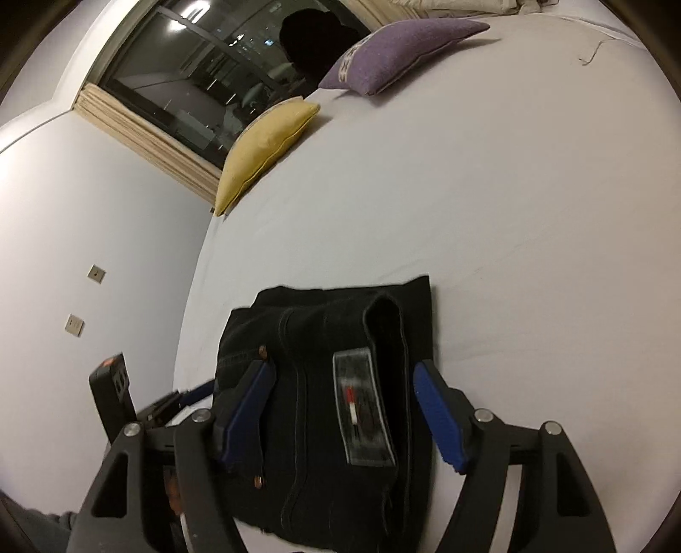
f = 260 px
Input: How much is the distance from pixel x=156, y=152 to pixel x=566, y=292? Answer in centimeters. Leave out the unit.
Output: 295
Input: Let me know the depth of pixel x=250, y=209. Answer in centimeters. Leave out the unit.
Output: 66
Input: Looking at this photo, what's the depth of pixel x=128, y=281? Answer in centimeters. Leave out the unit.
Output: 129
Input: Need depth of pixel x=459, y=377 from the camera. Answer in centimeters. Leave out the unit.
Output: 18
